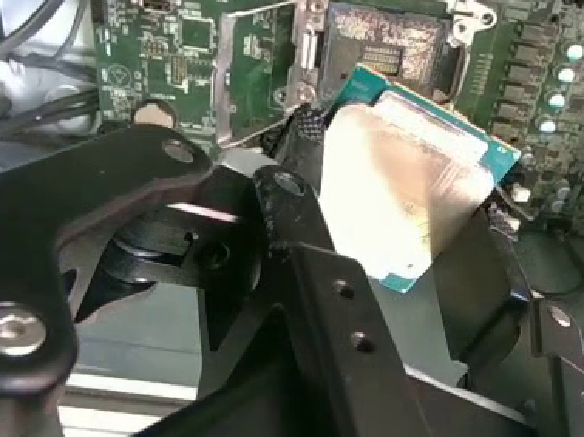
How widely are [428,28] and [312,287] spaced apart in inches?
9.37

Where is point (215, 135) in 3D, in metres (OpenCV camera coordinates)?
(-0.041, -0.045, 0.339)

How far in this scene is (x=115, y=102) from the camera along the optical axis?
335 mm

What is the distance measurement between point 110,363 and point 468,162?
6.55 inches

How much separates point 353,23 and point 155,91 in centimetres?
11.0

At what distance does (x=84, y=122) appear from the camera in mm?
362

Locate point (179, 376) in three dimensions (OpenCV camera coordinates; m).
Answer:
(-0.043, 0.061, 0.240)

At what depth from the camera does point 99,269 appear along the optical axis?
102 mm

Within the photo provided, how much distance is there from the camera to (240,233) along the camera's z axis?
0.357 feet

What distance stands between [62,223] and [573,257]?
321mm

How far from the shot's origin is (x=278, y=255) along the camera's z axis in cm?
9.3

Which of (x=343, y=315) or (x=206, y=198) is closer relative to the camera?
(x=343, y=315)

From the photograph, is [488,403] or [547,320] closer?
[488,403]

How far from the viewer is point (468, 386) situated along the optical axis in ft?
0.380

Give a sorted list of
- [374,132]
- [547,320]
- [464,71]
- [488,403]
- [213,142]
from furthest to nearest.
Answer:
[213,142]
[464,71]
[374,132]
[547,320]
[488,403]

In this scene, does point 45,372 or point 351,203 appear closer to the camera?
point 45,372

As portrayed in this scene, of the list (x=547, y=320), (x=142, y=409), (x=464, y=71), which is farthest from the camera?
(x=464, y=71)

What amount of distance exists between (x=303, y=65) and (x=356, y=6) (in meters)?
0.038

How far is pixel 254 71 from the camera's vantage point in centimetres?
31.6

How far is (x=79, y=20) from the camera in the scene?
32.4 cm

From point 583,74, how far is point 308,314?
10.81 inches

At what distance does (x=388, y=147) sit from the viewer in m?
0.138

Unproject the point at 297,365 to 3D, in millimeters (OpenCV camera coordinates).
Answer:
(1, 19, 79)
